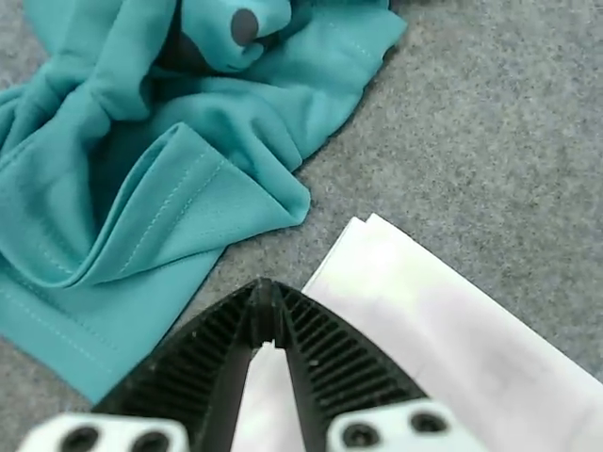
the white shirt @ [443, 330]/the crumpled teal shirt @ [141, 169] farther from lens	white shirt
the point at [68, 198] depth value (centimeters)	13.1
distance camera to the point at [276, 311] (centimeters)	11.6
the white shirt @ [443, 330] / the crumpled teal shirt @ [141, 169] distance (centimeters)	12.0
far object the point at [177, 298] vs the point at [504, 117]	point at [504, 117]
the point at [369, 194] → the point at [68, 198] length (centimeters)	10.4
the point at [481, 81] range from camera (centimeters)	17.6
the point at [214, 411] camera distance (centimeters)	8.3
